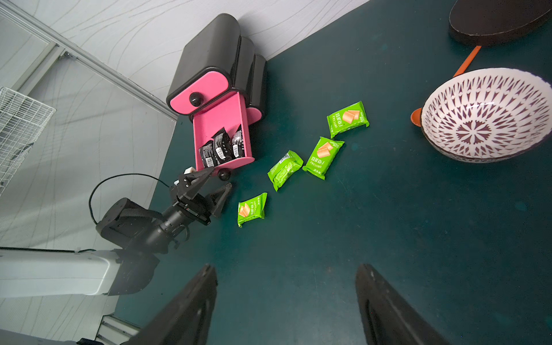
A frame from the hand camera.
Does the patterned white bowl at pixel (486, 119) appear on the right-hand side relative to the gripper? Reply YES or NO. YES.
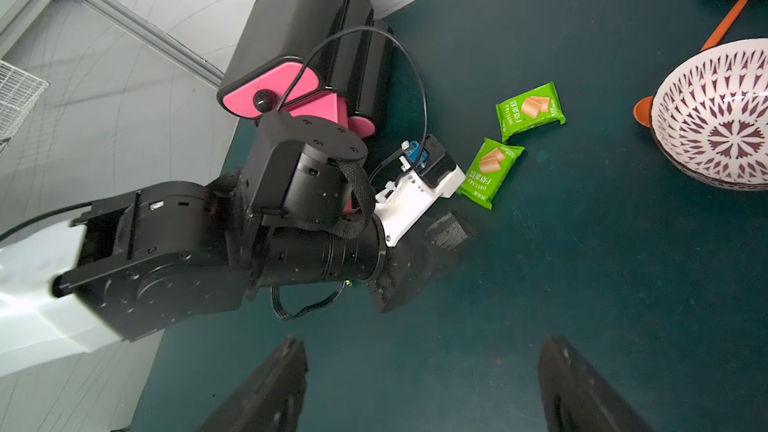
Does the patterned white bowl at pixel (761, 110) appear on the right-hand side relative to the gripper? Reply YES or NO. YES.
